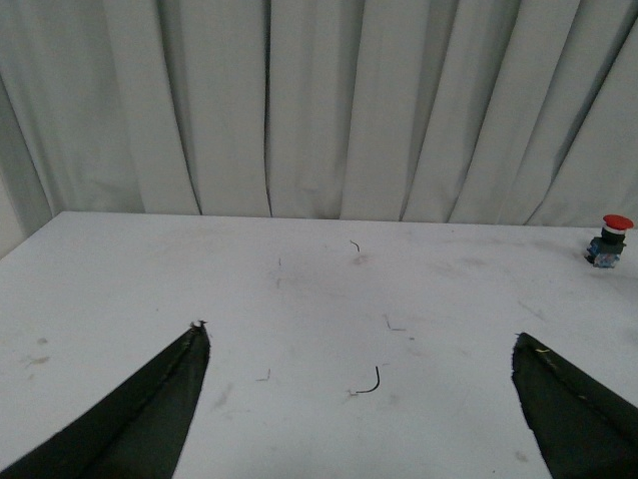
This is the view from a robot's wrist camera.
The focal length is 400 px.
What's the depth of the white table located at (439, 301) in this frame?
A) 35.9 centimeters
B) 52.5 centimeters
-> B
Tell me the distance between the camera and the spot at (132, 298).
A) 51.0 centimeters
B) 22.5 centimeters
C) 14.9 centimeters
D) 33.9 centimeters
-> A
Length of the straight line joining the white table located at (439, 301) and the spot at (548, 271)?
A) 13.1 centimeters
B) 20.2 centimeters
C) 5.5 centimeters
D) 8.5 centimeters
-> B
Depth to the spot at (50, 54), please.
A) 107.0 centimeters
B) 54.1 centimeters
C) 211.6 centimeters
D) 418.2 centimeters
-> B
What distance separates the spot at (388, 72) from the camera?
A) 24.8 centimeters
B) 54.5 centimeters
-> B
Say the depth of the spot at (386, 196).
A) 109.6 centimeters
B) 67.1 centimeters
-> B
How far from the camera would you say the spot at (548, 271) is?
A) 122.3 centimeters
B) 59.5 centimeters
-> B
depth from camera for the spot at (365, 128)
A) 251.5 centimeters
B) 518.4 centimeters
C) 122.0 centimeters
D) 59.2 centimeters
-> D
